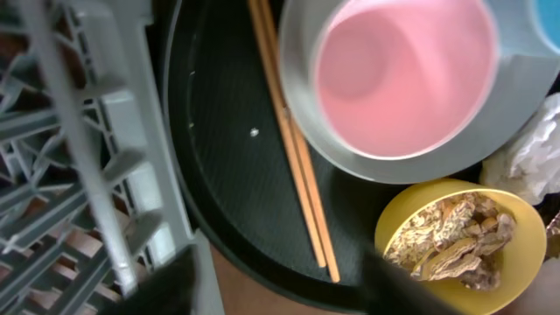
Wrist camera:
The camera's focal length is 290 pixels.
Would moving the pink cup near (x=405, y=66) a bit to the right, as the camera sees it, bring it sideways closer to the chopstick near (x=261, y=16)? -> No.
A person faces the camera. To push the pink cup near (x=405, y=66) toward the chopstick near (x=261, y=16), which way should they slide it, their left or right? -> Right.
Suppose the yellow bowl near (x=523, y=250) gets flicked horizontally so it crosses the whole picture before leaving. Does it go right or left? -> Left.
